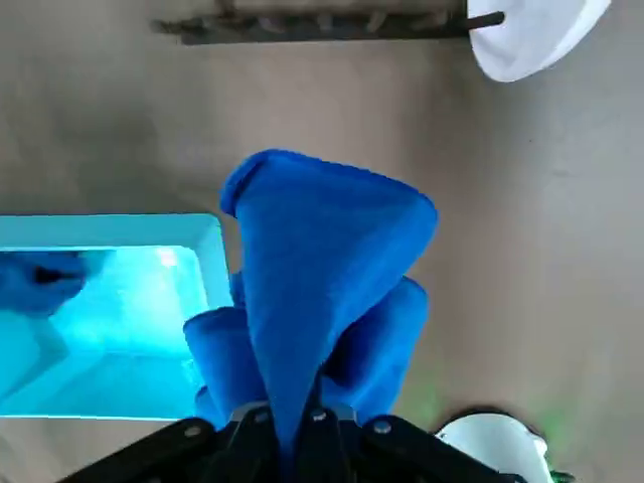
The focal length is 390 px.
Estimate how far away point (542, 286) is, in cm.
47.4
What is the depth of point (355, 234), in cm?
14.9
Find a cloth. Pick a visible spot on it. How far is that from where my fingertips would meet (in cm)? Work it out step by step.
Where the fingertips would meet: at (301, 379), depth ≈ 15.6 cm
Cloth: at (334, 233), depth ≈ 14.9 cm
Ahead = object depth - fingertip depth = 14.9 - 15.6 = -0.7 cm
Right of the fingertips ≈ 1.3 cm
Down from the fingertips ≈ -5.8 cm
Total distance = sqrt(ahead^2 + right^2 + down^2) = sqrt((-0.7)^2 + 1.3^2 + (-5.8)^2) = 6.0 cm
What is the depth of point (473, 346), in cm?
52.2
